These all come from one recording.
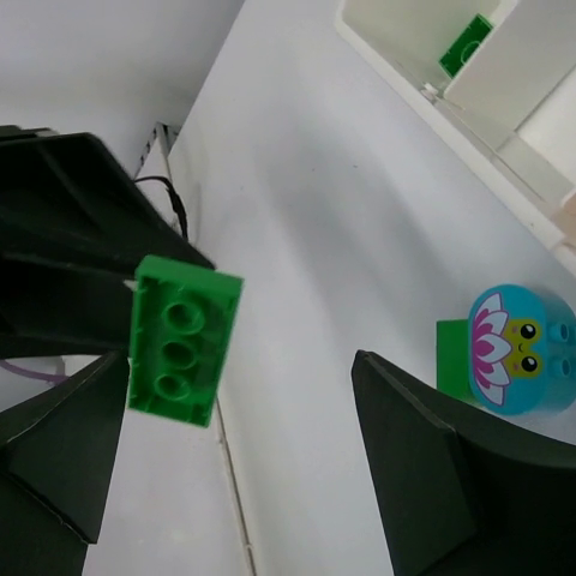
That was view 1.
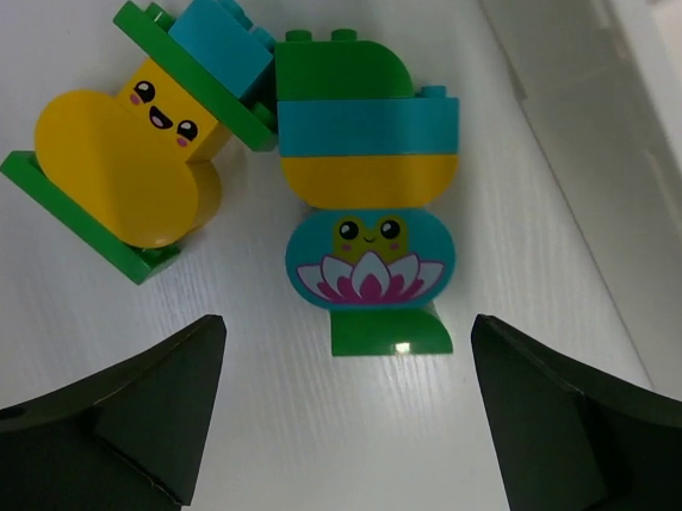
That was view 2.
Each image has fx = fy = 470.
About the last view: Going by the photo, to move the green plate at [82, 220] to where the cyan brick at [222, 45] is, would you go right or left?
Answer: right
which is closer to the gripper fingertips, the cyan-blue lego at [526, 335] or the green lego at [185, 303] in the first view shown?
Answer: the green lego
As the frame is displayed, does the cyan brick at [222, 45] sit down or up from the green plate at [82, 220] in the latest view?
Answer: up
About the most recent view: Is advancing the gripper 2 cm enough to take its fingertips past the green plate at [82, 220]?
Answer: no
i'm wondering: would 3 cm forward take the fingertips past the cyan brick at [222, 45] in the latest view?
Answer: no
